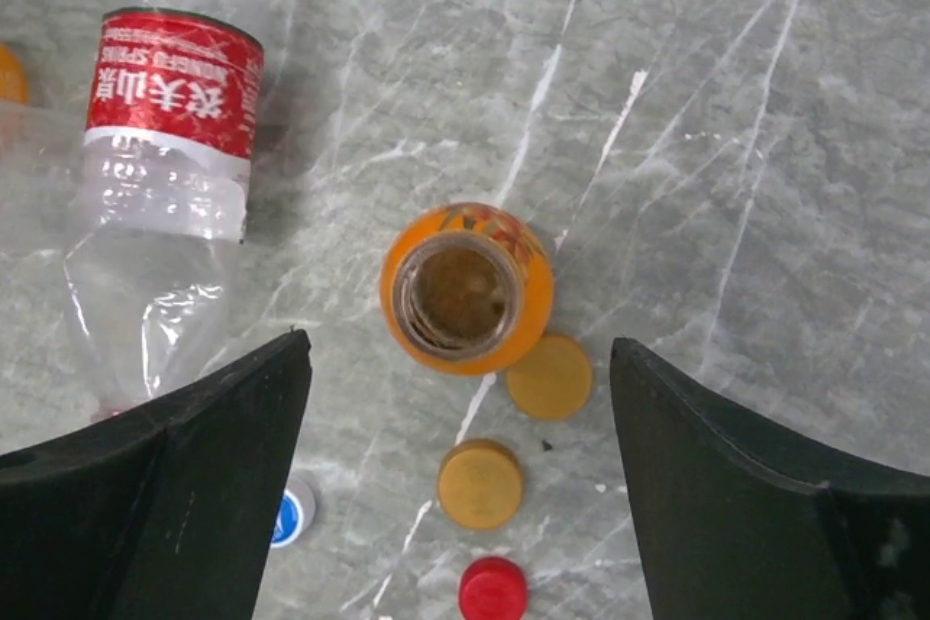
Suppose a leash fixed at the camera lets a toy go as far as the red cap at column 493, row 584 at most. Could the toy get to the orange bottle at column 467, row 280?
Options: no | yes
yes
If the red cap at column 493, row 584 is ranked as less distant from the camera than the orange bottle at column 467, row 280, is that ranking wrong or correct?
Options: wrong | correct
wrong
